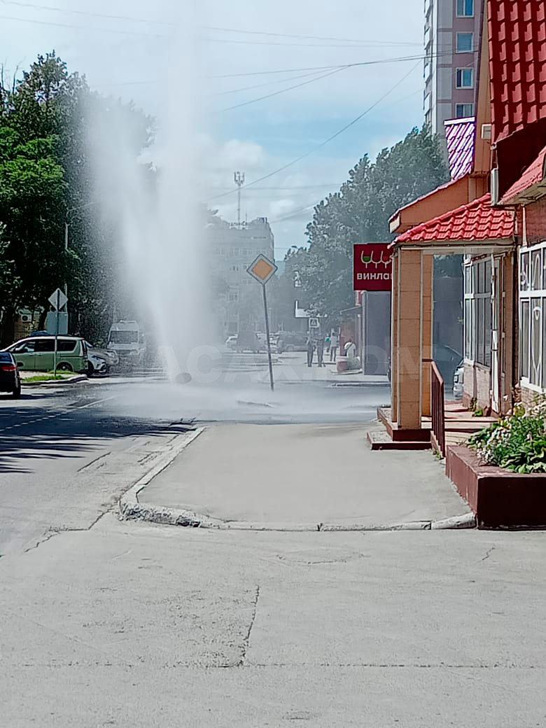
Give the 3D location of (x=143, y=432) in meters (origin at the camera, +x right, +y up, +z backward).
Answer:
(-2.48, -1.31, -21.45)

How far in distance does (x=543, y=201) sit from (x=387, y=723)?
8721 mm

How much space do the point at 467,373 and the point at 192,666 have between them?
597 inches

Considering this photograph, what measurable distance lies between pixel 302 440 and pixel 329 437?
0.63m

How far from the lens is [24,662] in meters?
5.90

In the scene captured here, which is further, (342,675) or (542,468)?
(542,468)

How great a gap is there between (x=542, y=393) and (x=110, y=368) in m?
40.7

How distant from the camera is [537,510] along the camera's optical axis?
31.5 ft

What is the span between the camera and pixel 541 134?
13.8 m

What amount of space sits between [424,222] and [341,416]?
7673 millimetres

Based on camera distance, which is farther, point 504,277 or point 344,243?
point 344,243

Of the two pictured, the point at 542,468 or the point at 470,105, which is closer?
the point at 542,468

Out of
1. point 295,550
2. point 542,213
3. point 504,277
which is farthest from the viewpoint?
point 504,277

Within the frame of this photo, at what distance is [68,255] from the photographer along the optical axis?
47031mm

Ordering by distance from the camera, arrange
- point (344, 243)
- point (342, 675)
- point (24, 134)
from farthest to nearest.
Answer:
1. point (344, 243)
2. point (24, 134)
3. point (342, 675)

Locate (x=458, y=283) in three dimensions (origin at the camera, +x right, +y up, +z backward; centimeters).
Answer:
(955, 415, -5731)

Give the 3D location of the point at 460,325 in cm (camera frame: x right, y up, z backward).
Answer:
(974, 198, -5778)

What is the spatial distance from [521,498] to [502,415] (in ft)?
20.5

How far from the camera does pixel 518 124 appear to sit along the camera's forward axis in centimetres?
1395

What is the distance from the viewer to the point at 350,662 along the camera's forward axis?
5.92m

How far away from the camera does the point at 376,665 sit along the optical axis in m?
5.87

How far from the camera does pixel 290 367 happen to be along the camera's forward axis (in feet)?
192

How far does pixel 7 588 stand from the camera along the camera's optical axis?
25.3ft
